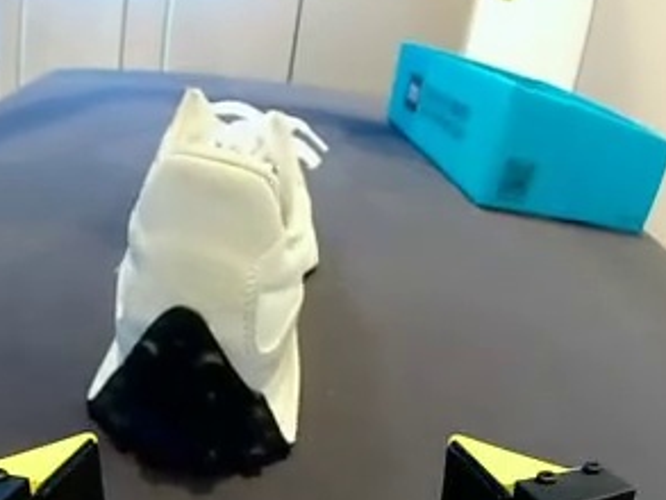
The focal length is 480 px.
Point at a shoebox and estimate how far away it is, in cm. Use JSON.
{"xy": [533, 148], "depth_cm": 45.2}
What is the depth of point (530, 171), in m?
0.47
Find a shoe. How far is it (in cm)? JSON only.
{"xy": [194, 387], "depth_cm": 15.7}
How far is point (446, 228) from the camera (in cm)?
42.3
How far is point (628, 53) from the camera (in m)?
1.56
